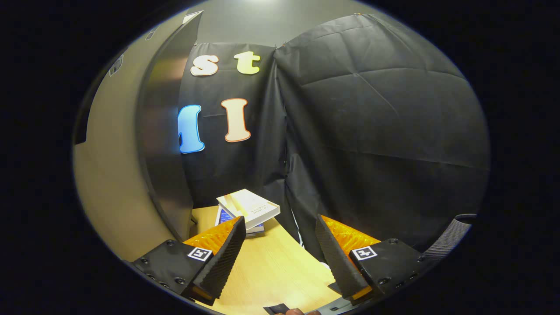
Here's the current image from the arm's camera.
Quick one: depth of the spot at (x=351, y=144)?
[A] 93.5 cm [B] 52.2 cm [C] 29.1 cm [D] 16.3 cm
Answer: B
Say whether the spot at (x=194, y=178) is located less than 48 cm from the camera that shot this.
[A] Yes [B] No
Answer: B
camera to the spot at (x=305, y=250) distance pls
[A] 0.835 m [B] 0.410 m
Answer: B
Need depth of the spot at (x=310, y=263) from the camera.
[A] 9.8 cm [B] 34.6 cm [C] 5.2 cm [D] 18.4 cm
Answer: B
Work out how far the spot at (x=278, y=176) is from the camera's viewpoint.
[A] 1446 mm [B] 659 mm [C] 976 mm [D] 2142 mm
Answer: C
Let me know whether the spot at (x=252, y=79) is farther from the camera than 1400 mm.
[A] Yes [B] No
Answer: B
